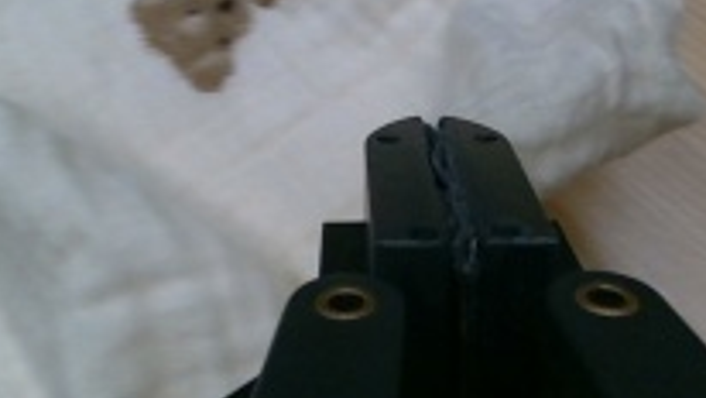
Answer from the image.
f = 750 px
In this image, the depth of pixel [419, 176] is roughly 0.089 metres.
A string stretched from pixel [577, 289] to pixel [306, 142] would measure 0.103 metres.
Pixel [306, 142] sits 0.168 metres from the camera.
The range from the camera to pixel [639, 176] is 0.158 metres.
